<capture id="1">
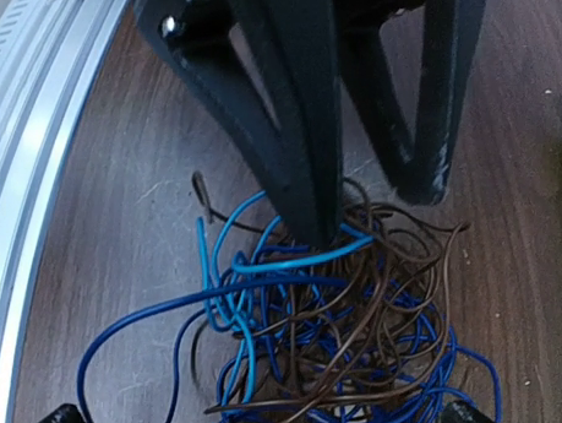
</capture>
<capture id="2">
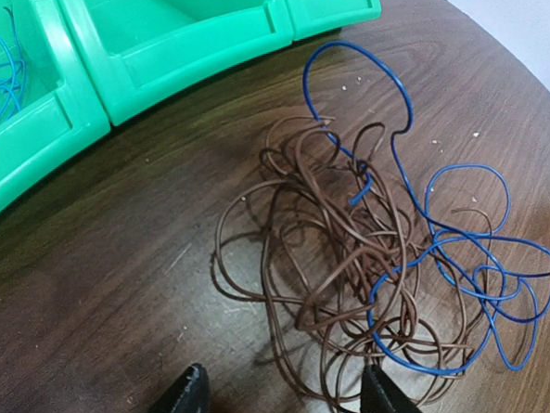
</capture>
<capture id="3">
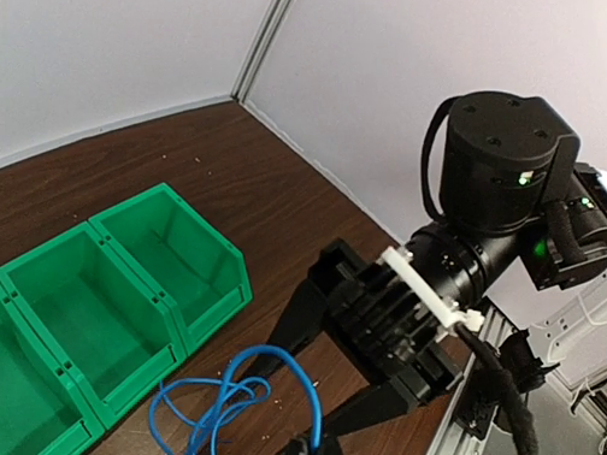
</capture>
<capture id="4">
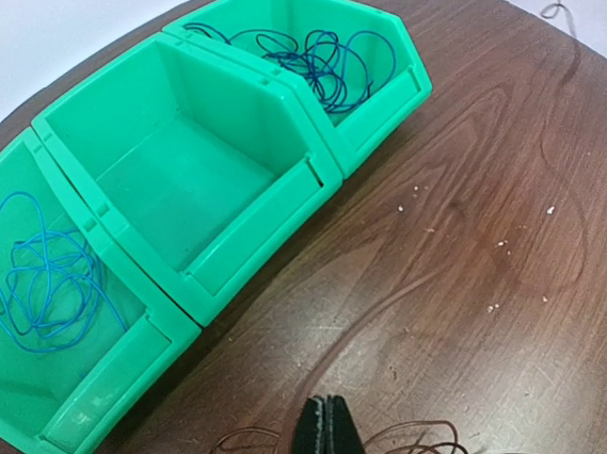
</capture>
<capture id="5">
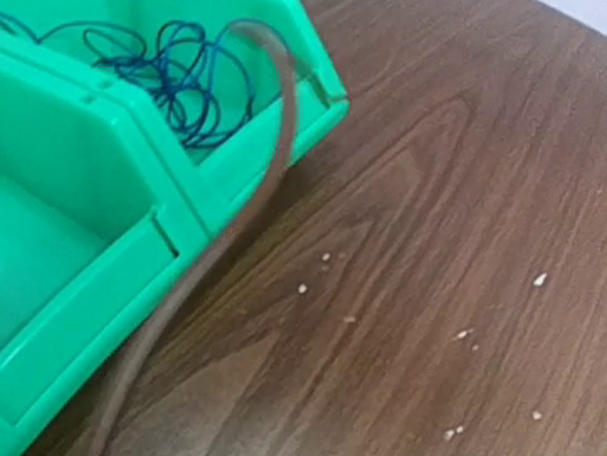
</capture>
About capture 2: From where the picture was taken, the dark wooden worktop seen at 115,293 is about 114 mm away.
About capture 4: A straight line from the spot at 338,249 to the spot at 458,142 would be 140 mm long.
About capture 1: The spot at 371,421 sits 154 mm from the camera.
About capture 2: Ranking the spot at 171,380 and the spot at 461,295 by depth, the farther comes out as the spot at 461,295.
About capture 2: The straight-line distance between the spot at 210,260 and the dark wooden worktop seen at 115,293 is 43 mm.
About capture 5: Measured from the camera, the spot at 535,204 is 313 mm away.
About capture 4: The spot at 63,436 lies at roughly 135 mm from the camera.
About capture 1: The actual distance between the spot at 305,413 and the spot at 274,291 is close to 52 mm.
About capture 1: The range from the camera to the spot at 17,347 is 174 mm.
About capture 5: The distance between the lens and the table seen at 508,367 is 238 mm.
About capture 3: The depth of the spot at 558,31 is 509 mm.
